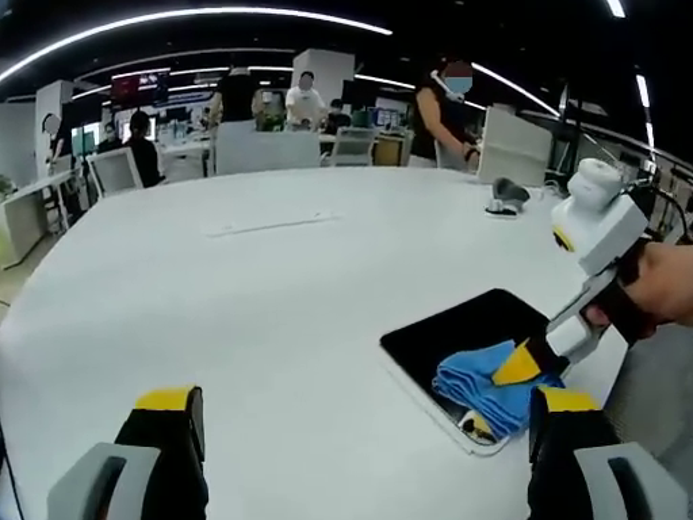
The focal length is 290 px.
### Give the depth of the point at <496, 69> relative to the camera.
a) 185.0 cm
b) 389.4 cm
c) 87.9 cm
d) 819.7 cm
b

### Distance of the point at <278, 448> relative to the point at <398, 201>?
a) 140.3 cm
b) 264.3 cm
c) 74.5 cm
c

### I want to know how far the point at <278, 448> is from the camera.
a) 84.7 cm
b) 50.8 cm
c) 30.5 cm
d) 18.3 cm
d

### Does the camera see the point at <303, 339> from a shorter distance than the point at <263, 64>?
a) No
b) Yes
b

